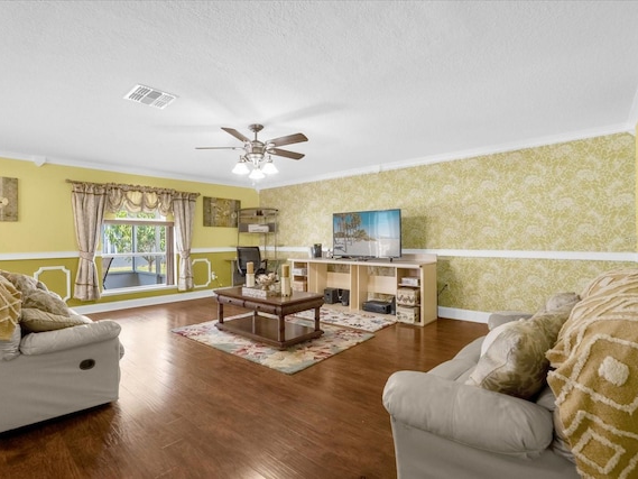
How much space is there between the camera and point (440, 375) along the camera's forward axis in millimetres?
1758

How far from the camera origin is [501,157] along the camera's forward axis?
4.51 m

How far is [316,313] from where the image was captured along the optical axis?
3.92 meters

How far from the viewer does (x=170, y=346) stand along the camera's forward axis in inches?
143

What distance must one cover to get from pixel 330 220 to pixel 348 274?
1.11 metres

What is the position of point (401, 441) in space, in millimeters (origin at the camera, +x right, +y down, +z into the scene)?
(323, 790, 1343)

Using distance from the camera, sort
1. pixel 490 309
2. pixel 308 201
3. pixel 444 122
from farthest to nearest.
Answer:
pixel 308 201, pixel 490 309, pixel 444 122

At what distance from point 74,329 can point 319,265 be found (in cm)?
403

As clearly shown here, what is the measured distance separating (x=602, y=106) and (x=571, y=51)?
1375 millimetres

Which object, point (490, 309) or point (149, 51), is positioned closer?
point (149, 51)

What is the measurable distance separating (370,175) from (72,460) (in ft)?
16.6

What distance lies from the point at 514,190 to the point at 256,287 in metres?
3.48

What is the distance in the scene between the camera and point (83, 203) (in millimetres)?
5029

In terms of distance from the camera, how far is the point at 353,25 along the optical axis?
6.40 feet

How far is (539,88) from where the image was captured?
2.82 m

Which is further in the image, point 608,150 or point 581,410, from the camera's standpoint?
point 608,150

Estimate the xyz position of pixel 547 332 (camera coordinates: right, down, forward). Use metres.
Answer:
(0.86, 0.35, 1.31)

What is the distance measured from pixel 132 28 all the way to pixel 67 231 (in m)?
4.25

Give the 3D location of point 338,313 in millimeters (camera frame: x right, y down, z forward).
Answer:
(281, 1109, 5107)

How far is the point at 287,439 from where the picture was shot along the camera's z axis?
1999mm

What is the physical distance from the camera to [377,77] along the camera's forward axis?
258 centimetres

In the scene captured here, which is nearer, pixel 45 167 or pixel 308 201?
pixel 45 167

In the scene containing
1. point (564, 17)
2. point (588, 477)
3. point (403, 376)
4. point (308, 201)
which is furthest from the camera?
point (308, 201)
